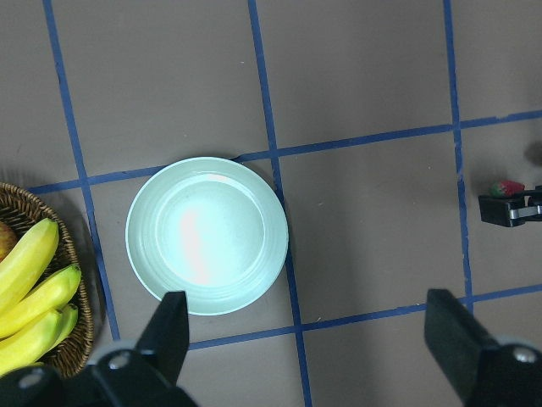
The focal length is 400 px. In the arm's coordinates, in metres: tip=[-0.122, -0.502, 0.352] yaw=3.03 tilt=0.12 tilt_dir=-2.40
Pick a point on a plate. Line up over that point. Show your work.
Plate: at (207, 226)
Where the gripper would land: (272, 203)
Gap right in the image: about -0.081 m
Gap up in the image: about -0.029 m
Image right, in the arm's axes = (cos(yaw), sin(yaw)) = (cos(3.03), sin(3.03)) = (-0.994, 0.111)
Image up, in the arm's axes = (-sin(yaw), cos(yaw)) = (-0.111, -0.994)
Move = gap right * image right + gap up * image up = -0.081 * (-0.994, 0.111) + (-0.029) * (-0.111, -0.994) = (0.084, 0.020) m
Goal = tip + move = (-0.122, -0.502) + (0.084, 0.020) = (-0.038, -0.482) m
Distance to move = sqrt(0.084^2 + 0.020^2) = 0.086 m
Lined up to begin with (within 0.02 m)? 0.086 >= 0.02, so no
